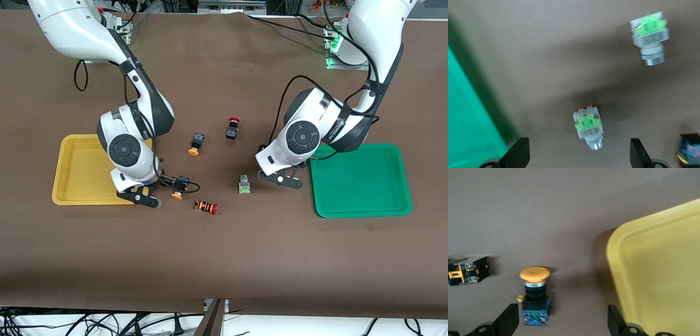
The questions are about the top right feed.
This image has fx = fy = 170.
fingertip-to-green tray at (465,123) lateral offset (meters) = 0.183 left
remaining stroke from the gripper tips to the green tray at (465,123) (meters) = 0.096
